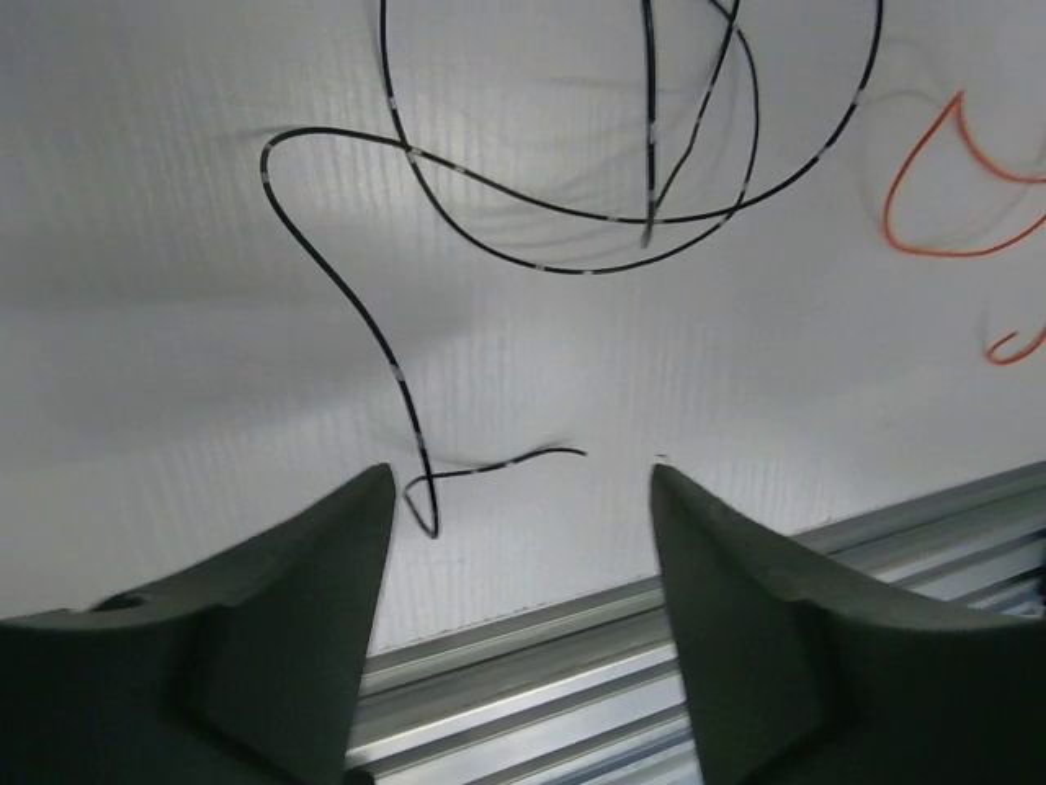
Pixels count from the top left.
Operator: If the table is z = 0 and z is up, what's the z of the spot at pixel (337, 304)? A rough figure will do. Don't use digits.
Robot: Zero millimetres
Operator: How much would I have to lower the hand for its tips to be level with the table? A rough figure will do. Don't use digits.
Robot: Fifty-seven millimetres
